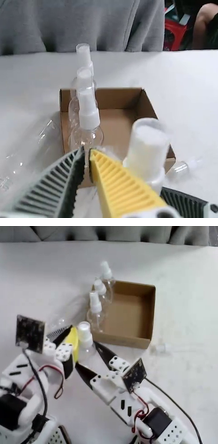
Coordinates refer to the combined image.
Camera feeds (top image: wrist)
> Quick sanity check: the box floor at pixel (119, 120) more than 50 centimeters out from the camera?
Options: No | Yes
No
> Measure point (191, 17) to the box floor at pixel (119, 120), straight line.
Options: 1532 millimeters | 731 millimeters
1532 millimeters
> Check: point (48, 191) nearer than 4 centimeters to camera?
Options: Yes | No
No
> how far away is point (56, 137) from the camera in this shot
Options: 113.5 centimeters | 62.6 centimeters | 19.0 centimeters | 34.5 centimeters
34.5 centimeters
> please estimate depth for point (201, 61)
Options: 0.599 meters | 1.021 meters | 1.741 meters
0.599 meters
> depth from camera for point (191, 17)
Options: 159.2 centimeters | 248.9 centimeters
159.2 centimeters
